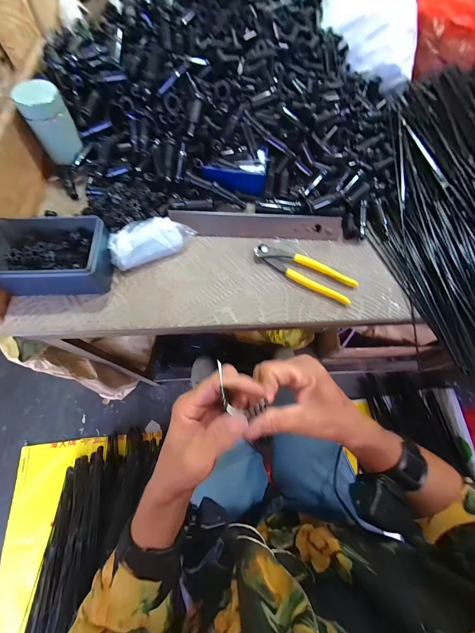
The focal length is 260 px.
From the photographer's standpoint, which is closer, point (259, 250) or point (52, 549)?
point (259, 250)

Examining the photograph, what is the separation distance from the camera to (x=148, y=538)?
0.239 m

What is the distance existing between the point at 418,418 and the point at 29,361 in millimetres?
1368

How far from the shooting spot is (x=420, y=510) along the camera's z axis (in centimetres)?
28.2

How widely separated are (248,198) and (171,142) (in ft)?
0.511

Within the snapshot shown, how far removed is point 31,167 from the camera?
43.7cm

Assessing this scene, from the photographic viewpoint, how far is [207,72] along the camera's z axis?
445 millimetres

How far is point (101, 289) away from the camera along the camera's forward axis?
381 mm

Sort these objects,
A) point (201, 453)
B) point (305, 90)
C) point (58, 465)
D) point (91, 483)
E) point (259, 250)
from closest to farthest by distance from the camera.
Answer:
point (201, 453), point (259, 250), point (305, 90), point (91, 483), point (58, 465)

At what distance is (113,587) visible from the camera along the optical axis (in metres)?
0.236

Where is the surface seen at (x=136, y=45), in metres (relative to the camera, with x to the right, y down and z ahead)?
(-0.169, -0.454, 0.428)

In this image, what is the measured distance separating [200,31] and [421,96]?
1.390 ft

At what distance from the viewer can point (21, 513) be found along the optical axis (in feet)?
2.962

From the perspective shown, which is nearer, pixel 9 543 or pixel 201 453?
pixel 201 453

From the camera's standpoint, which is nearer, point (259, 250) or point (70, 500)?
point (259, 250)

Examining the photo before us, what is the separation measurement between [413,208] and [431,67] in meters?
0.414

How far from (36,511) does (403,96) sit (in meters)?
1.580

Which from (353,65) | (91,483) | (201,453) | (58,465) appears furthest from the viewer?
(58,465)

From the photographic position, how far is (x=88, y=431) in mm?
1026

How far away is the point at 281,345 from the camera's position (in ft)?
3.755

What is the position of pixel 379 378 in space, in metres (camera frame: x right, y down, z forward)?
(0.642, 0.280, 1.157)

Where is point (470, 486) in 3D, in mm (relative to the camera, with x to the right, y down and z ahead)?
(253, 184, 277)

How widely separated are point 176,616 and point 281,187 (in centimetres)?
58.3
